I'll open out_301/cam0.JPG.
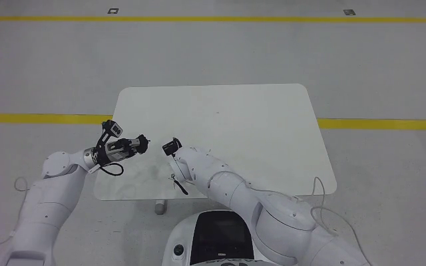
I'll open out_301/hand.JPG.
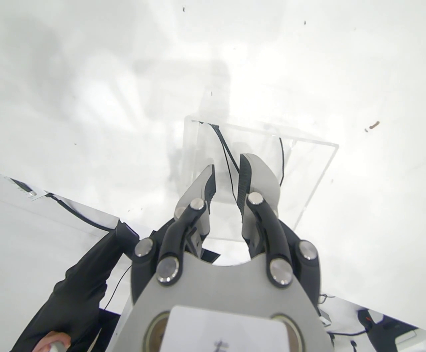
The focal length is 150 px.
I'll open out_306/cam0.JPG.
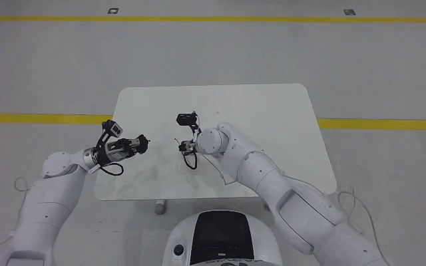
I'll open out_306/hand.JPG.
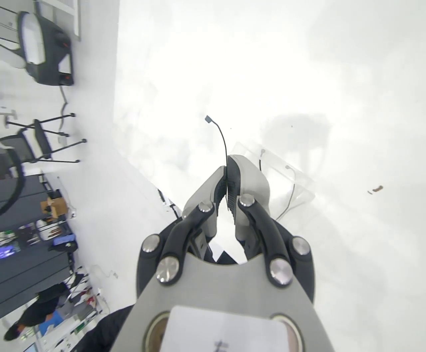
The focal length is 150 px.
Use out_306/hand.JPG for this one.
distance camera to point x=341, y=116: 14.3 centimetres
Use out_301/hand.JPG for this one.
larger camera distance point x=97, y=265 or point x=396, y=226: point x=97, y=265
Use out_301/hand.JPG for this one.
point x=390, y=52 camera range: 10.6 centimetres
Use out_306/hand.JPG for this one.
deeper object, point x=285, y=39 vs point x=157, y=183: point x=157, y=183
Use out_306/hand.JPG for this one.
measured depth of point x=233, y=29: 17.9 centimetres
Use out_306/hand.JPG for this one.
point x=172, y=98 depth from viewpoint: 25.0 centimetres
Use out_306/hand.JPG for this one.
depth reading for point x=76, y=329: 342.1 centimetres
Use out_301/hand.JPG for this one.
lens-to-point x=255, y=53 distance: 10.4 centimetres
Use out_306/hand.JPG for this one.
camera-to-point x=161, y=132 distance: 28.1 centimetres
